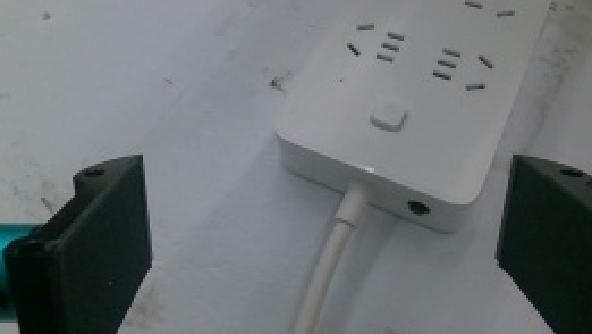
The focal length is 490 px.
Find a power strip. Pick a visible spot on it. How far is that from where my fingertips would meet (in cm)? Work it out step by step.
Where the fingertips would meet: pixel (323, 212), depth ≈ 11.4 cm
Power strip: pixel (400, 103), depth ≈ 20.0 cm
Ahead = object depth - fingertip depth = 20.0 - 11.4 = 8.6 cm
Right of the fingertips ≈ 3.9 cm
Down from the fingertips ≈ -3.8 cm
Straight-line distance = sqrt(ahead^2 + right^2 + down^2) = sqrt(8.6^2 + 3.9^2 + (-3.8)^2) = 10.2 cm
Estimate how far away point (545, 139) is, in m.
0.217
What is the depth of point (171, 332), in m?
0.201
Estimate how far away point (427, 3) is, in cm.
22.2
